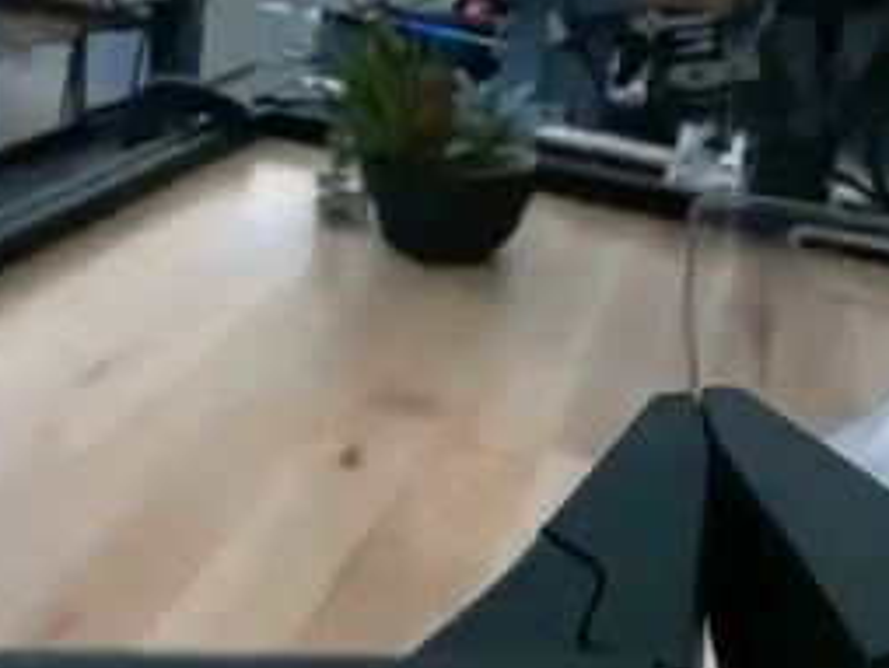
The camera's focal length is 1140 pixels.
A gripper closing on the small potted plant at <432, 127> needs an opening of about 92 mm.
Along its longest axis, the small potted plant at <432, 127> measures 134 mm.
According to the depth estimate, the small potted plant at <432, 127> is 602 mm from the camera.
